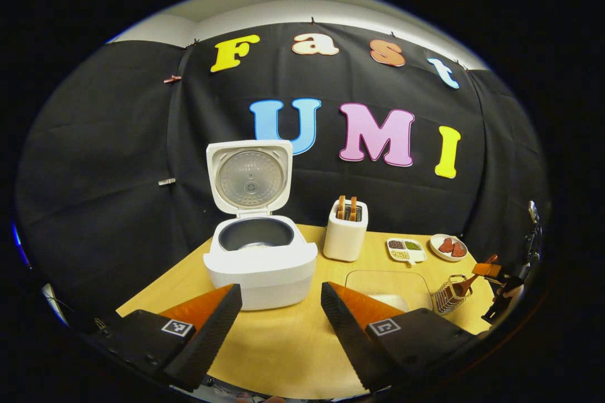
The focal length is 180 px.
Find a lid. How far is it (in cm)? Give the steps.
Position in the image: (247, 163)
Endpoints: (210, 180), (290, 175)
Apparent size = sqrt((290 - 210)^2 + (180 - 175)^2) = 80 px
Actual size ≈ 23.3 cm
Depth = focal length * actual size / apparent size = 180 * 23.3 / 80 = 52.4 cm
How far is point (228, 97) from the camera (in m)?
0.743
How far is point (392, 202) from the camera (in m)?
0.717
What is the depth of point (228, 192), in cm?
51.4
